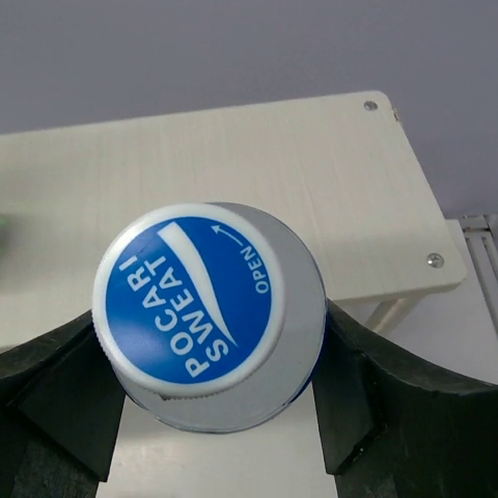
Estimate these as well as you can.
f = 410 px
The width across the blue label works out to 3.6 cm.
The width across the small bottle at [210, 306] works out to 5.6 cm.
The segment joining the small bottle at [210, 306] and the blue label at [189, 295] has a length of 0.5 cm.
